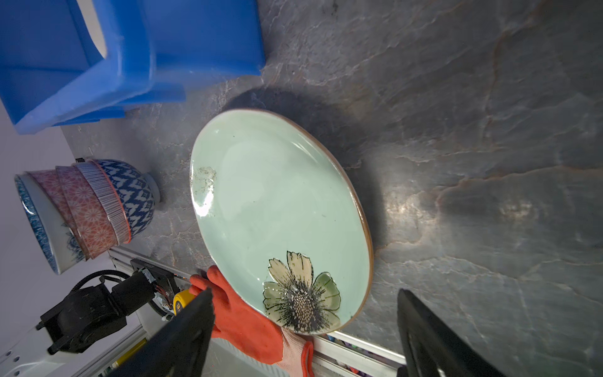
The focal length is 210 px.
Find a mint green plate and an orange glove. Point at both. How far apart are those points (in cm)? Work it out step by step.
Mint green plate: at (281, 220), depth ≈ 19.1 cm
Orange glove: at (267, 342), depth ≈ 27.3 cm
Difference in the image plane ≈ 16.4 cm
Depth difference = 27.3 − 19.1 = 8.2 cm
Straight-line distance = √(difference in the image plane² + depth difference²) = √(16.4² + 8.2²) = 18.3 cm
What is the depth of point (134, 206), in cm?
27.5
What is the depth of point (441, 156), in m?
0.118
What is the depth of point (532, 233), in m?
0.107
